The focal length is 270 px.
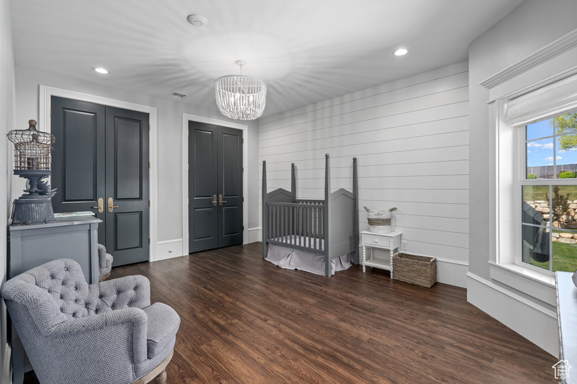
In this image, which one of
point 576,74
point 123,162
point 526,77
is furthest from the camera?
point 123,162

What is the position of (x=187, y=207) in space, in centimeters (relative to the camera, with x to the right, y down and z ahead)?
(-167, 26, 450)

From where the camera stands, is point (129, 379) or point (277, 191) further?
point (277, 191)

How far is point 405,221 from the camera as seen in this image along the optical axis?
11.4ft

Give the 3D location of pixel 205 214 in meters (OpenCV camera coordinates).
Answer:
(-1.44, 0.40, 4.76)

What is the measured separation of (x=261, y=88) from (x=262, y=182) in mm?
1740

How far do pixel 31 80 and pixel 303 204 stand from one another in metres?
3.57

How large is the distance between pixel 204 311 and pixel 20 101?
10.5 feet

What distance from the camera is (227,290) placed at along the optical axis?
299 centimetres

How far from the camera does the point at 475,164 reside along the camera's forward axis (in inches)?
102

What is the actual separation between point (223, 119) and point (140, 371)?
4.36m

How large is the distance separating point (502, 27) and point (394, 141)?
5.01 feet

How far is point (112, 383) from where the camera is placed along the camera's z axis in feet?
4.00

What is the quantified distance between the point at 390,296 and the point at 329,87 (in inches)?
109

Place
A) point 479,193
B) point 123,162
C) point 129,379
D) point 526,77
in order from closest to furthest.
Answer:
point 129,379 → point 526,77 → point 479,193 → point 123,162

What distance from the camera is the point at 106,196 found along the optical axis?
3779 mm

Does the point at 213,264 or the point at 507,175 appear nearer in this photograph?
the point at 507,175

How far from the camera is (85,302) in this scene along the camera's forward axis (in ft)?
5.13

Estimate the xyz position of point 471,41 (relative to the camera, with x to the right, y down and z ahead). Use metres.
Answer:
(1.76, -1.45, 2.62)

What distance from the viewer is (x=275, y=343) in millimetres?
1990

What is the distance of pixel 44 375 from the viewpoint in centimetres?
121

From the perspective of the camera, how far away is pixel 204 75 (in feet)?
11.1
